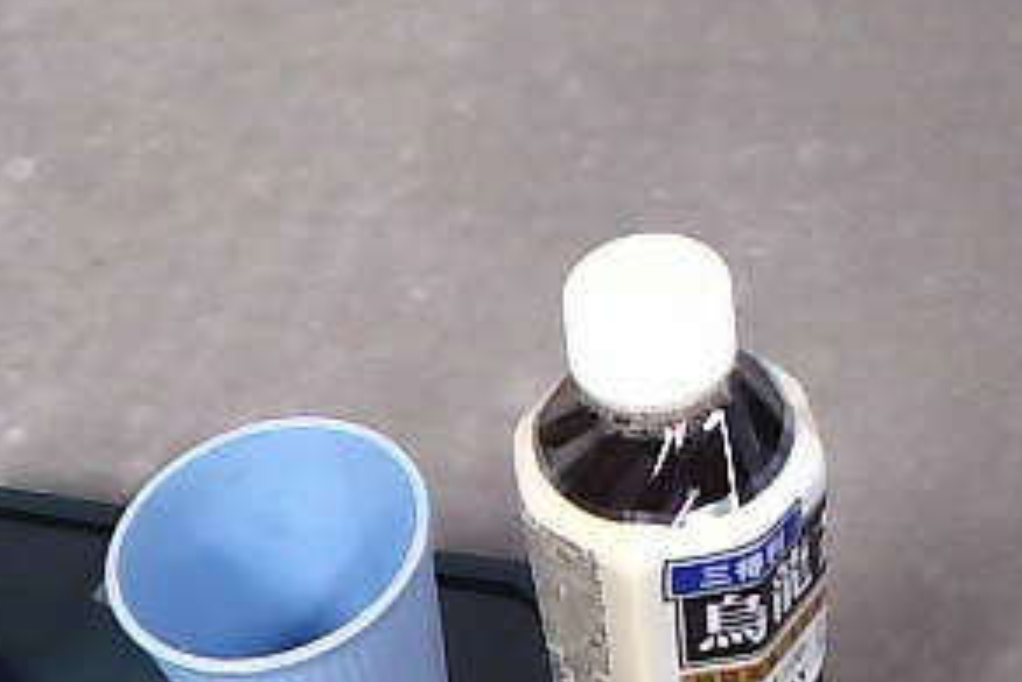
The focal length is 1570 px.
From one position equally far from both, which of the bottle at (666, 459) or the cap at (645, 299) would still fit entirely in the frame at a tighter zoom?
the cap
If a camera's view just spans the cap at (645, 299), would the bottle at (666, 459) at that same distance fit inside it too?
no
